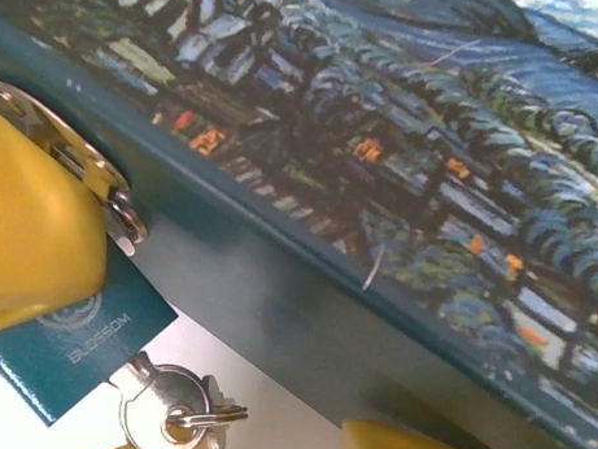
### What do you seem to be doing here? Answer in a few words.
Working at a decorated box's metal latch.

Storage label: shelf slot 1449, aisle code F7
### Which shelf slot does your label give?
The label gives shelf slot 1449.

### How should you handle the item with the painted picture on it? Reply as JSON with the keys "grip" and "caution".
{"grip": "hold it gently by its plain sides", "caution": "avoid scratching the printed picture"}

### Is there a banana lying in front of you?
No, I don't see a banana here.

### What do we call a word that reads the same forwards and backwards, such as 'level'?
A word that reads the same both ways is called a palindrome.

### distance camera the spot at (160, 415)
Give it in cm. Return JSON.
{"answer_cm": 7.2}

